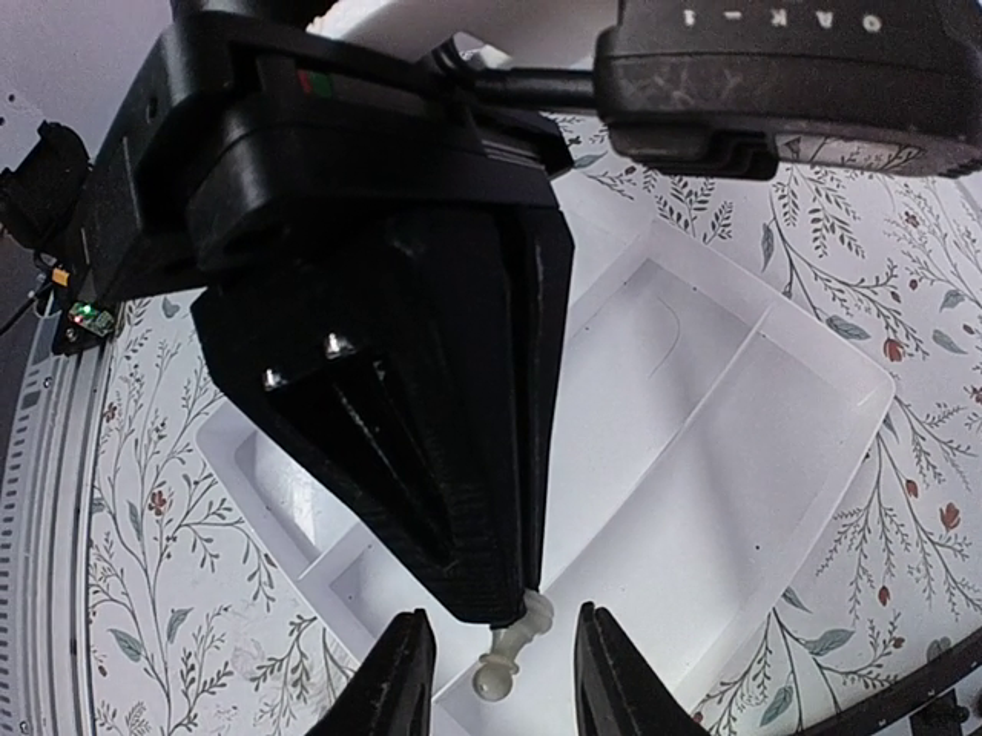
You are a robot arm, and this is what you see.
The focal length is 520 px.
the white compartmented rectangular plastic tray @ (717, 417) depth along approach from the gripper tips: 15.3 cm
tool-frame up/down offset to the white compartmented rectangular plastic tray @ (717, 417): down: 4.5 cm
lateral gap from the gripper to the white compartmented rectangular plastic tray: right: 11.4 cm
